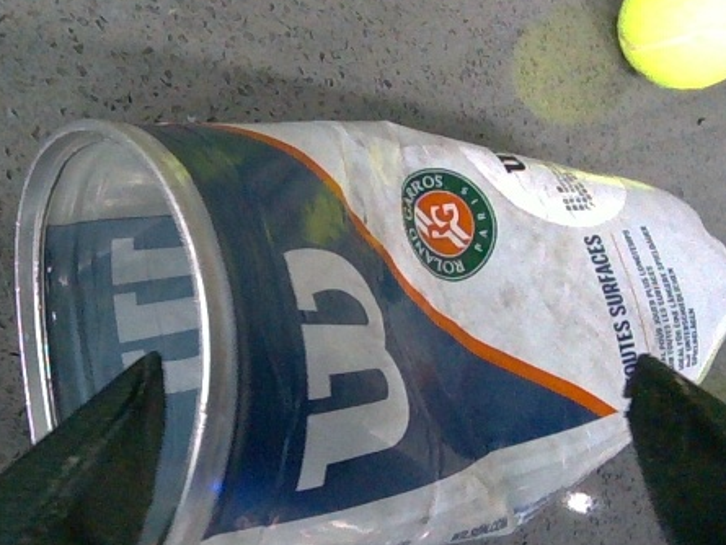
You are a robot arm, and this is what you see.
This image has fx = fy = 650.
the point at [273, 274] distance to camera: 10 centimeters
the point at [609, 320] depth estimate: 17 centimeters
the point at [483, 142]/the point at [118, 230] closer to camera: The point at [118, 230]
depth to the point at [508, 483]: 14 centimeters
